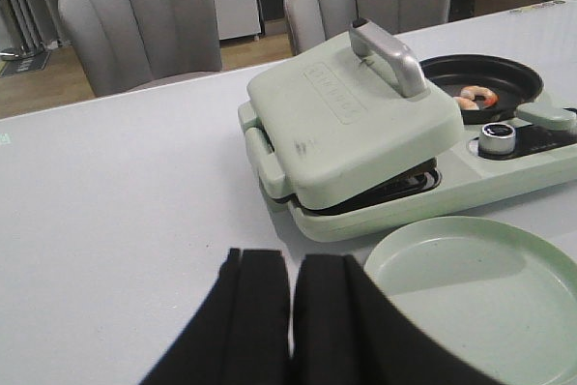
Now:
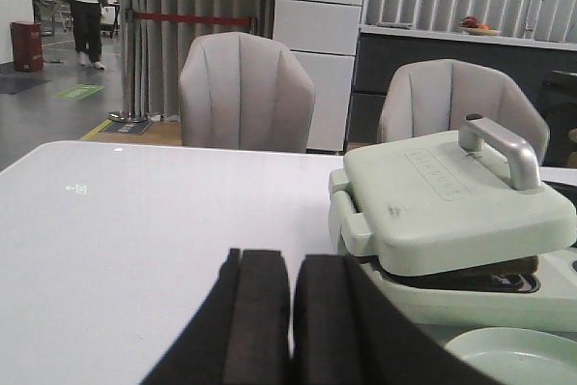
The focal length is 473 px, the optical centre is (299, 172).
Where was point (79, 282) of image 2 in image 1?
[23, 292]
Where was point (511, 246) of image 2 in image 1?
[408, 157]
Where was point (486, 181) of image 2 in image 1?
[380, 92]
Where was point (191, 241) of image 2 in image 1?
[122, 212]
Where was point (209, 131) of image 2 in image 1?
[111, 57]
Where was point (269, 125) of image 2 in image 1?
[173, 34]
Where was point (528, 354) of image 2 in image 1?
[440, 238]
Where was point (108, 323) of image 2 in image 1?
[64, 325]
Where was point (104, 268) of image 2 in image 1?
[43, 268]
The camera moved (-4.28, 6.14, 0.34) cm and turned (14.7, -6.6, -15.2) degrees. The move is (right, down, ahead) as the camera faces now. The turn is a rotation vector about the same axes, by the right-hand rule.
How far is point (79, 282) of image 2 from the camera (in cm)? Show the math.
Match in image 1: (23, 292)
Lens distortion: small
Without the rotation = (23, 292) rotated by (-14.7, 6.6, 15.2) degrees = (35, 344)
Shift in y = 344 − 282 = 62 px
Pixels from centre = 344 − 172 = 172 px
Depth = (focal length × move down − pixels from centre × move ahead) ÷ shift = (473 × 6.14 − 172 × 0.34) ÷ 62 = (2904.22 − 58.48) ÷ 62 = 2845.74 ÷ 62 = 45.9 cm
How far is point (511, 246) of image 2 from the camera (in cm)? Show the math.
Match in image 1: (408, 157)
Lens distortion: small
Without the rotation = (408, 157) rotated by (-14.7, 6.6, 15.2) degrees = (455, 320)
Shift in y = 320 − 246 = 74 px
Pixels from centre = 320 − 172 = 148 px
Depth = (focal length × move down − pixels from centre × move ahead) ÷ shift = (473 × 6.14 − 148 × 0.34) ÷ 74 = (2904.22 − 50.32) ÷ 74 = 2853.9 ÷ 74 = 38.6 cm
